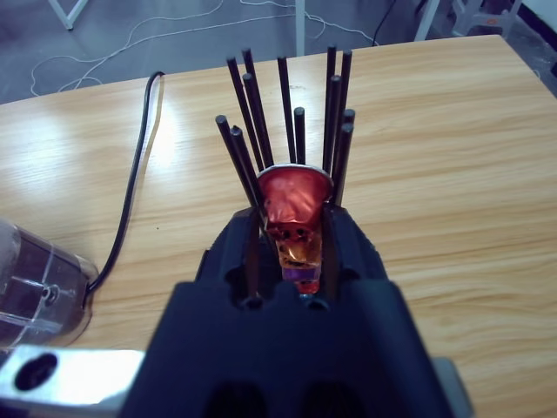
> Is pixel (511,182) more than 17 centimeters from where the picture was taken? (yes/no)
yes
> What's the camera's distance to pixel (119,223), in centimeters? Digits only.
30.3
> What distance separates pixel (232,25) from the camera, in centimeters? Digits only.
193.6
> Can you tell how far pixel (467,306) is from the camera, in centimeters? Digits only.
24.1
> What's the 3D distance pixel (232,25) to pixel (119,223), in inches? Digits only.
87.1
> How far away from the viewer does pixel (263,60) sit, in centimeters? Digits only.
171.0
